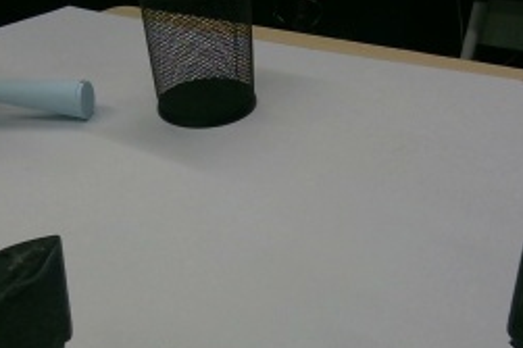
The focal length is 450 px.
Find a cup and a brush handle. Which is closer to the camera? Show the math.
Cup: pixel (194, 3), depth ≈ 29.4 cm
Brush handle: pixel (61, 96), depth ≈ 35.8 cm
Depths: 29.4 < 35.8
Closer: cup
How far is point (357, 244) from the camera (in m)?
0.243
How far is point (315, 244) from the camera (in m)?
0.245
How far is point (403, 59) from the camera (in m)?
0.491
